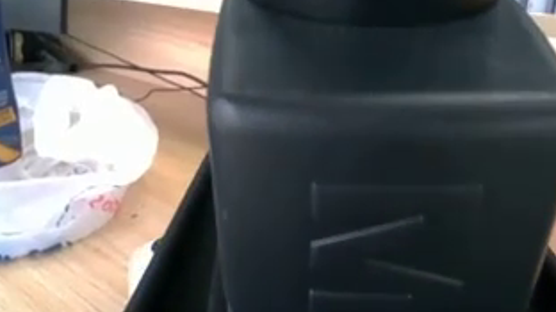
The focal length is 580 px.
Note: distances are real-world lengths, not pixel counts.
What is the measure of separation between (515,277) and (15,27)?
94.4cm

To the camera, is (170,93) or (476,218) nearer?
(476,218)

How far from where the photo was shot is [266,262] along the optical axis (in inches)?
2.49

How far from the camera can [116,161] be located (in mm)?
517

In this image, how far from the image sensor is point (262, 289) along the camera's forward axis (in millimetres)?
65

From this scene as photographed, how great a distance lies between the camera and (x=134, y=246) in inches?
19.20

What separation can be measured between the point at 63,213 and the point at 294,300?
45.2 cm

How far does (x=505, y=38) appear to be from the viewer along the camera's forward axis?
0.203 ft

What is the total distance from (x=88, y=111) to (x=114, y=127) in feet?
0.133

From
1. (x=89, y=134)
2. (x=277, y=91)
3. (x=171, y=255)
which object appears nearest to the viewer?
(x=277, y=91)

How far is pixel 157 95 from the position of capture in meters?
0.854

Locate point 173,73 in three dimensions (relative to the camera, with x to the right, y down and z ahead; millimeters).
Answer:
(-145, -114, 821)

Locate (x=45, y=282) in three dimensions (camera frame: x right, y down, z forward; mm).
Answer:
(-177, 97, 446)

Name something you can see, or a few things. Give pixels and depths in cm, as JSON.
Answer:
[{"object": "bottle", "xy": [391, 177], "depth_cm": 5.7}]

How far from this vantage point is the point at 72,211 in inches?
19.15

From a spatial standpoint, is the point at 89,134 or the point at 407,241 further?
the point at 89,134

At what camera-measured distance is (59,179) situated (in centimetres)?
47.9

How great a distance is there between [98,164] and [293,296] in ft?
1.615
